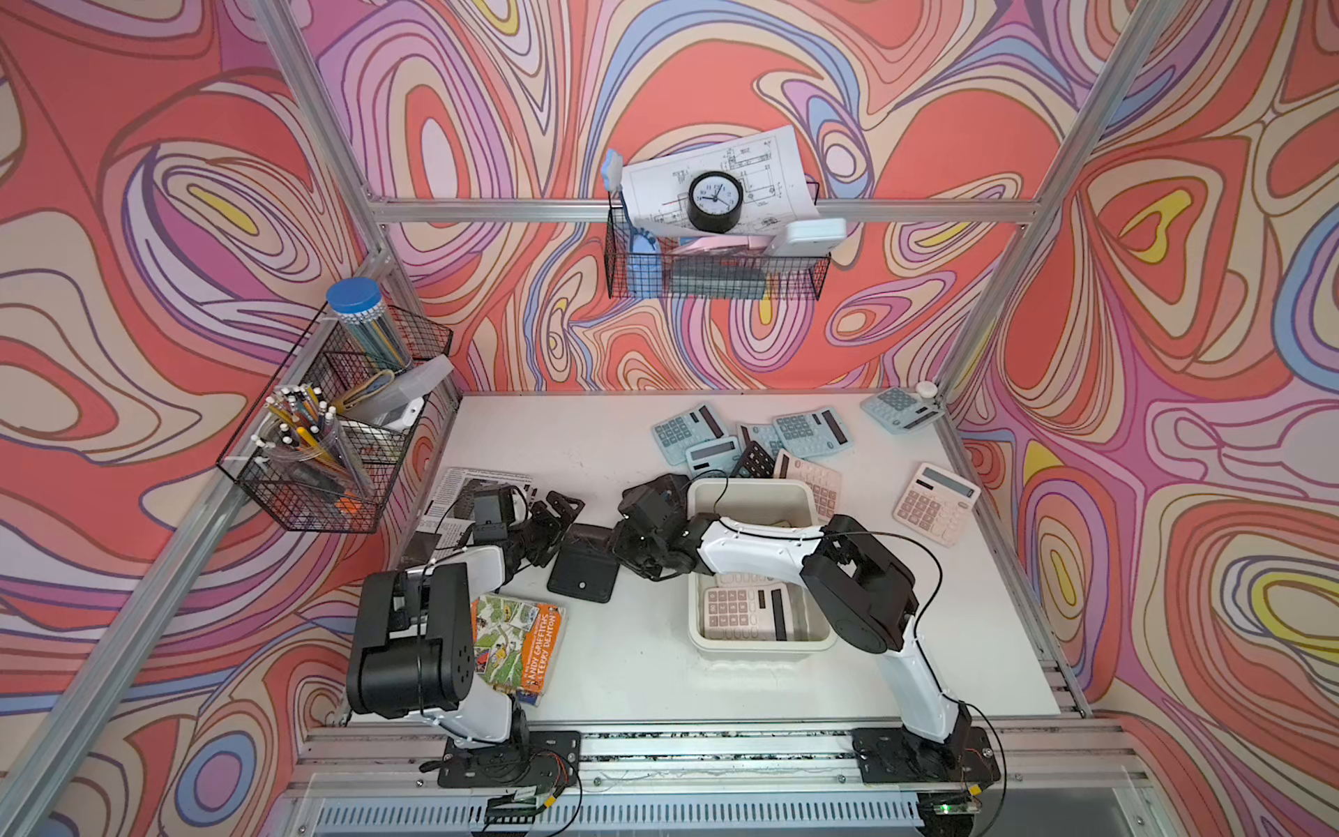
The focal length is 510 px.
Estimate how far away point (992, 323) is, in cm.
107.6
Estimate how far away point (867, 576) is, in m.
0.570
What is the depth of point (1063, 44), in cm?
74.6
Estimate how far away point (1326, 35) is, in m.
0.526
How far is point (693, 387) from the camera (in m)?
1.262
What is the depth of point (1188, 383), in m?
0.668
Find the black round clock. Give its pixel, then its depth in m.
(716, 197), 0.800 m
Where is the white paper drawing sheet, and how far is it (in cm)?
(769, 169), 84.2 cm
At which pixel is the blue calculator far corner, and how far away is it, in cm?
(895, 409), 117.0 cm
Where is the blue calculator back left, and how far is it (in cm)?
(676, 434), 113.1 cm
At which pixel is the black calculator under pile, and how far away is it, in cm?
(758, 461), 102.4 cm
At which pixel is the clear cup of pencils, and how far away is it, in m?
(300, 429), 0.570 m
